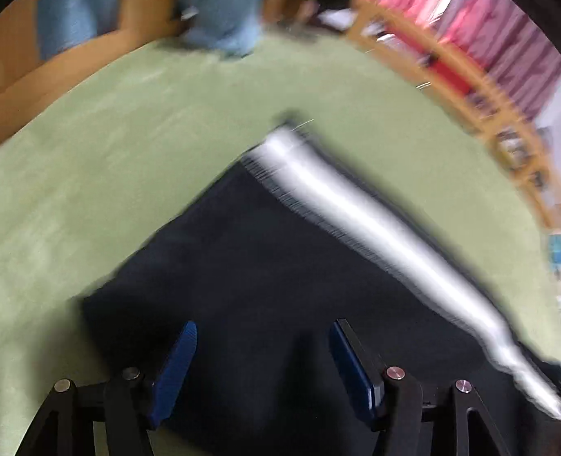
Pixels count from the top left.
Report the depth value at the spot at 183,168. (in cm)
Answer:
Approximately 17.4cm
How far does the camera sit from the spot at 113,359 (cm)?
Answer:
Approximately 8.9cm
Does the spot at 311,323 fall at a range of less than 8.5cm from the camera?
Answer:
No
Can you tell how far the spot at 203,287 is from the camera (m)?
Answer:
Approximately 0.121m
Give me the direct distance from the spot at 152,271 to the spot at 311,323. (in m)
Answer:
Approximately 0.090m
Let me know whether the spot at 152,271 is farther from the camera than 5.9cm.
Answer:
Yes
